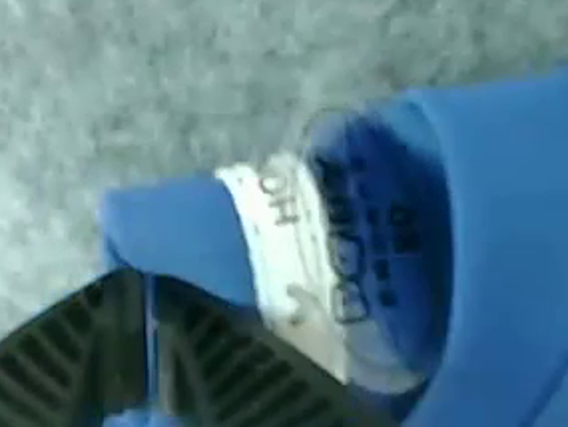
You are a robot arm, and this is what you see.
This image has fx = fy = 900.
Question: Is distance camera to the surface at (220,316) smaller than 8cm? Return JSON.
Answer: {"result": false}

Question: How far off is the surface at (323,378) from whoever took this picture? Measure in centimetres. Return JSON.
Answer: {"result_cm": 10.8}

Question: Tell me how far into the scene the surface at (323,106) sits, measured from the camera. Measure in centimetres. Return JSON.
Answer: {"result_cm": 12.7}

